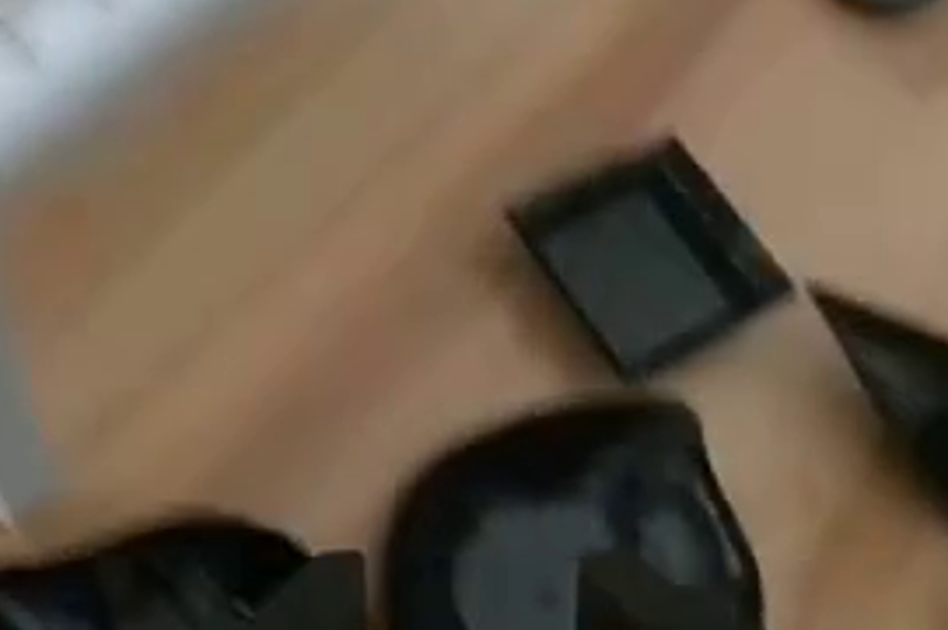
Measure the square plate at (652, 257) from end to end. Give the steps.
Physical size ≈ 5.9 cm
Edge pixels: (594, 173), (712, 339)
Size in the image = sqrt((712 - 594)^2 + (339 - 173)^2) = 204 px
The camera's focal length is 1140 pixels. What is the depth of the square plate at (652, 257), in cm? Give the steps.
Distance from the camera = focal length * physical size / size in the image = 1140 * 5.9 / 204 = 33.0 cm
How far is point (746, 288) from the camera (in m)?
0.320
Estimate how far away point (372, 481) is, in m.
0.296
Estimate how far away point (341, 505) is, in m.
0.292
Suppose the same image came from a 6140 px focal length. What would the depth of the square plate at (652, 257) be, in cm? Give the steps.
Distance from the camera = focal length * physical size / size in the image = 6140 * 5.9 / 204 = 177.6 cm
